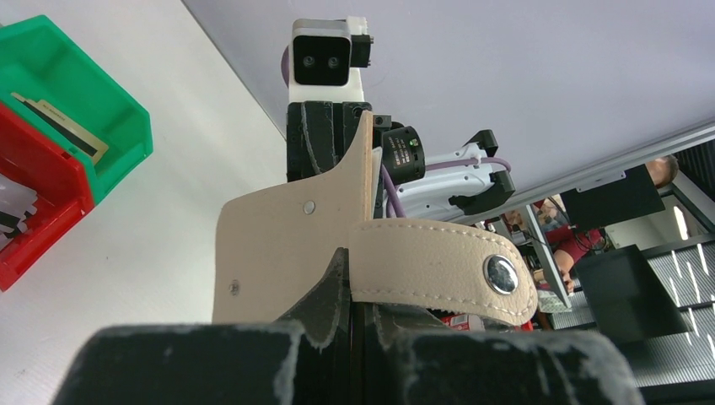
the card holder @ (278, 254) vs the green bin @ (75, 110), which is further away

The green bin

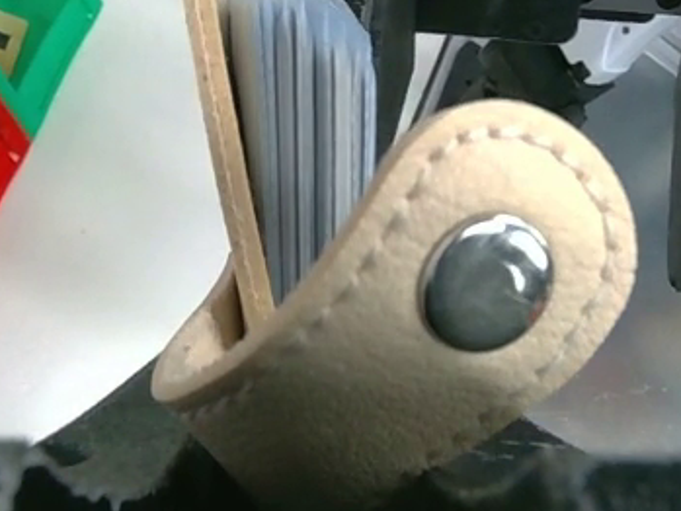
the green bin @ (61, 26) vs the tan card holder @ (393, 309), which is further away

The green bin

